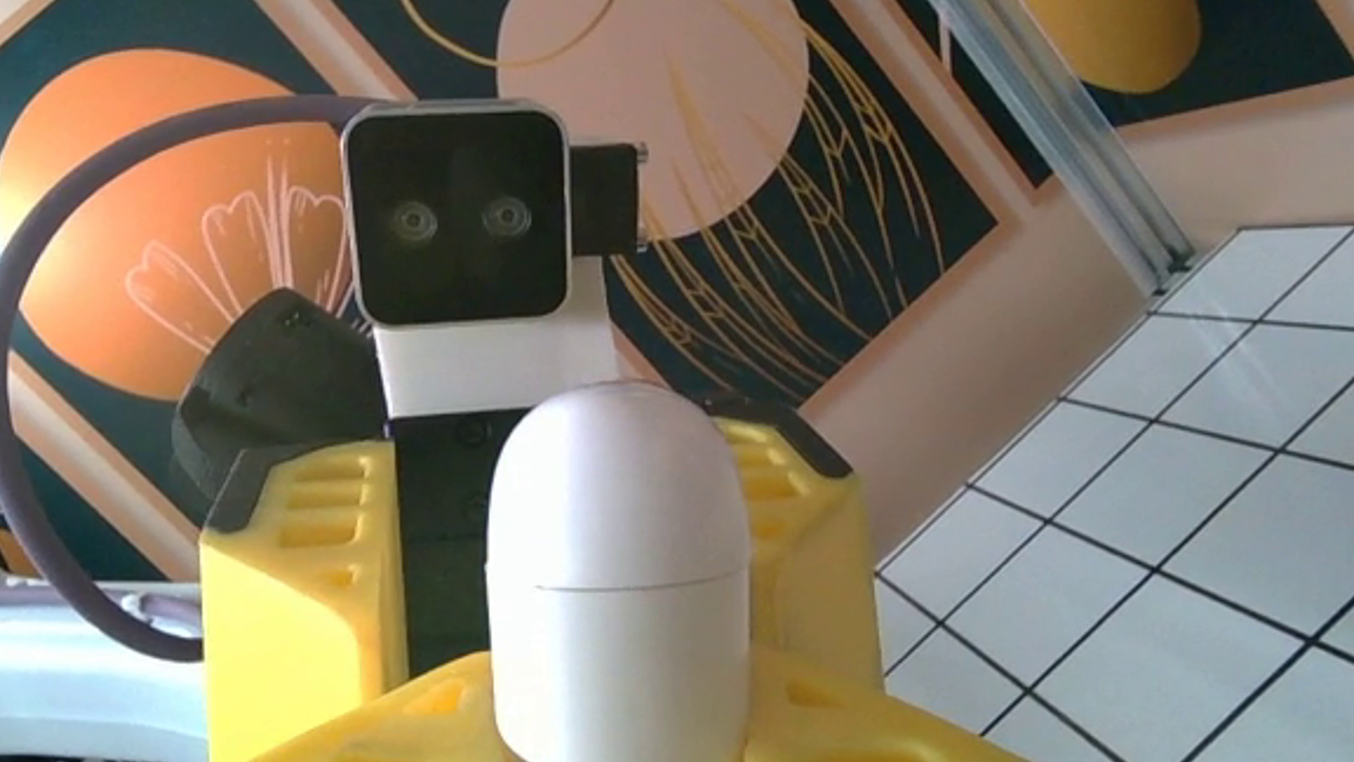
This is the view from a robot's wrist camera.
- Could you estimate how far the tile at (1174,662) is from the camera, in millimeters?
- 469 mm.
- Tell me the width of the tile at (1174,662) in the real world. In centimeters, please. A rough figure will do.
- 9 cm.
